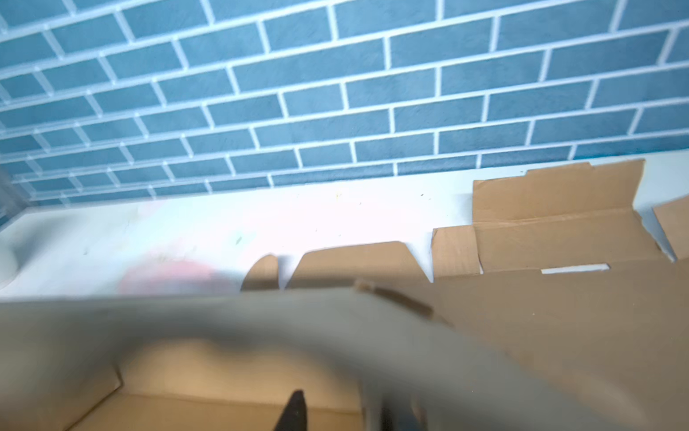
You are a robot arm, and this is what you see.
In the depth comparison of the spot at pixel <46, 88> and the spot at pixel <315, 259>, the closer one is the spot at pixel <315, 259>.
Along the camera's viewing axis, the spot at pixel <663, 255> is 276 mm out.
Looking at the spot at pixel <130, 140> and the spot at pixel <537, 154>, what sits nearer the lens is the spot at pixel <537, 154>.
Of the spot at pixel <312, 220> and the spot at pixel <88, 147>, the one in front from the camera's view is the spot at pixel <312, 220>.
